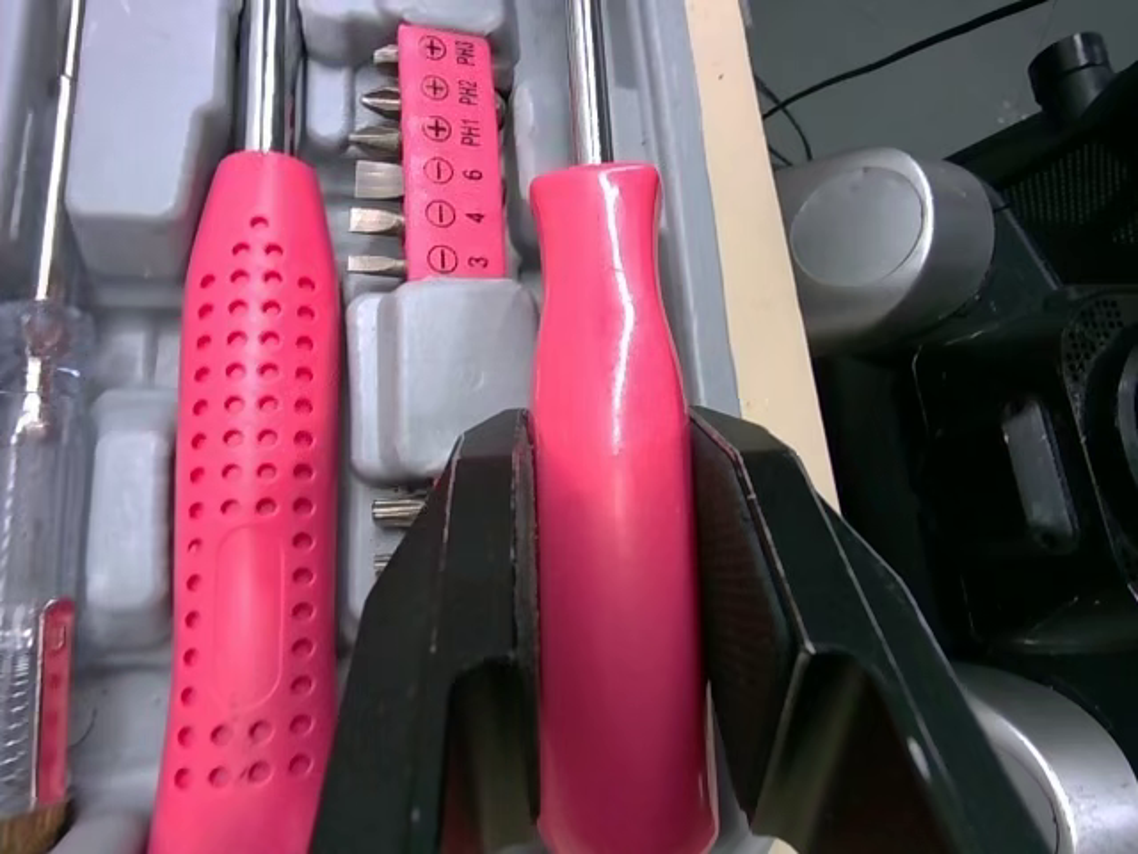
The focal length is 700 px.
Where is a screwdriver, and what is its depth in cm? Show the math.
Location: (605, 410)
Opposite edges: (530, 429), (688, 425)
Apparent size = √((688 − 530)² + (429 − 425)²) = 158 px
Actual size ≈ 2.0 cm
Depth = focal length × actual size / apparent size = 700 × 2.0 / 158 = 8.9 cm
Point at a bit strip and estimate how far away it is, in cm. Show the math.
Location: (427, 153)
Opposite edges: (402, 153), (498, 149)
Apparent size = √((498 − 402)² + (153 − 149)²) = 96 px
Actual size ≈ 1.6 cm
Depth = focal length × actual size / apparent size = 700 × 1.6 / 96 = 11.7 cm
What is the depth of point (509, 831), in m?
0.068
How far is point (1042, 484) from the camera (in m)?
0.256
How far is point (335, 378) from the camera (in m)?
0.100
